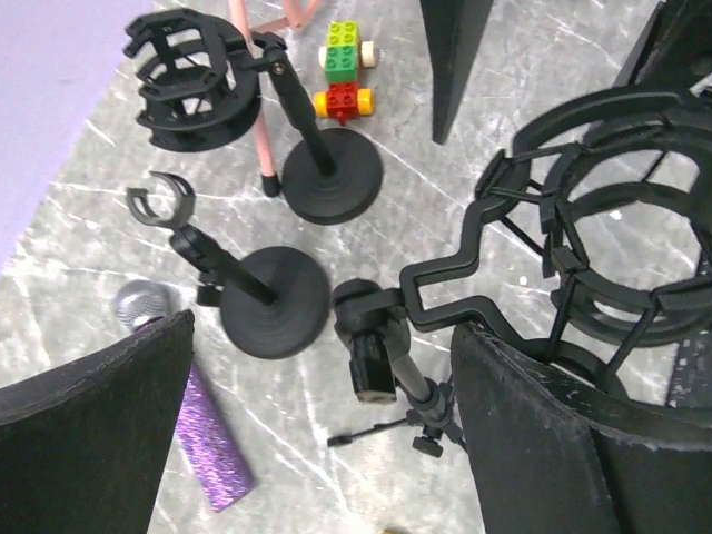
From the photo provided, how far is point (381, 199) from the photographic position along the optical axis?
50.2 centimetres

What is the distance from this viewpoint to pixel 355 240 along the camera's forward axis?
0.493m

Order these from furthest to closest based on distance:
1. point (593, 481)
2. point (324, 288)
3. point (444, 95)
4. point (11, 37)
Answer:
point (11, 37) > point (324, 288) > point (444, 95) > point (593, 481)

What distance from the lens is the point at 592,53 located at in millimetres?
510

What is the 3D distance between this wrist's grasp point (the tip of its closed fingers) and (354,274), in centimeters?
33.4

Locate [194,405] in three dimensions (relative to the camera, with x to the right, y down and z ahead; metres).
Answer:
(-0.149, 0.128, 0.436)

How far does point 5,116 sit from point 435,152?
1.583 feet

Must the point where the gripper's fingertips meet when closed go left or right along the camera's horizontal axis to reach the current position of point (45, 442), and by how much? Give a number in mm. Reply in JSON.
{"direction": "left", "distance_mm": 38}

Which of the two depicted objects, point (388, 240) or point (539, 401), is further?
point (388, 240)

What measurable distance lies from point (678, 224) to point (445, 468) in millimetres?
304

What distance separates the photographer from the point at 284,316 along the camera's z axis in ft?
1.521

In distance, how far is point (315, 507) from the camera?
0.422m

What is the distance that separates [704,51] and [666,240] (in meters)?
0.356

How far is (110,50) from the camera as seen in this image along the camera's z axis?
622 mm

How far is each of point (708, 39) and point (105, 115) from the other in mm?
652

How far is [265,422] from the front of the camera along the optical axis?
0.453 metres

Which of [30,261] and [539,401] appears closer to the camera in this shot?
[539,401]

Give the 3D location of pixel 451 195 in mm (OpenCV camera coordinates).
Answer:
(96, -72, 490)

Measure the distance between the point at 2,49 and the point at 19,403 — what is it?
1.964ft

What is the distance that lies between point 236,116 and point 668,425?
0.308 meters

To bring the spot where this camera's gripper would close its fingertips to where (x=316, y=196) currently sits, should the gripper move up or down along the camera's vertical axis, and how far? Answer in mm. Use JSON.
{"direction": "up", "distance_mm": 92}

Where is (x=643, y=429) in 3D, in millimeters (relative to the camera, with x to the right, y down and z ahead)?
(41, 23, 69)

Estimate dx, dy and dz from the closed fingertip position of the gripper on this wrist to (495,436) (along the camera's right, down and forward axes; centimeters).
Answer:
(4.2, 1.9, -4.2)

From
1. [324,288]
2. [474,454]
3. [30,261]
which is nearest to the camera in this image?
[474,454]

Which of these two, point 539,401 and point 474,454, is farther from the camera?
point 474,454

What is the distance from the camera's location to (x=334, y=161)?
0.493 meters

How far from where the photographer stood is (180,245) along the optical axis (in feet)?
1.005
